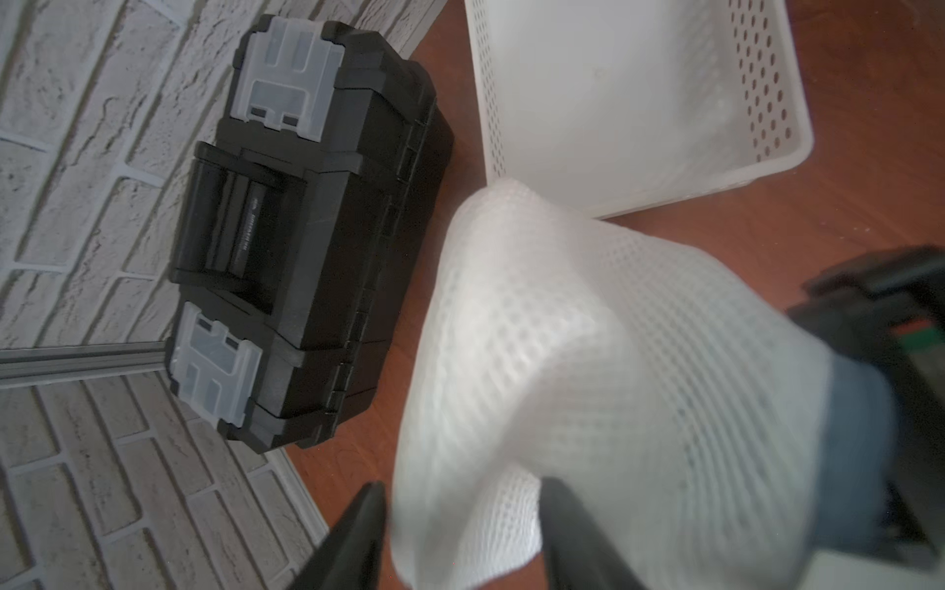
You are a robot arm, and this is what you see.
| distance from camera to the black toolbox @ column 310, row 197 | 33.0 cm. |
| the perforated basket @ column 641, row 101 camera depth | 36.8 cm. |
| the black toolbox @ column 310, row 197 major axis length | 40.9 cm. |
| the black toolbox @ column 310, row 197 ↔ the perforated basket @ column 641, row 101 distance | 36.9 cm. |
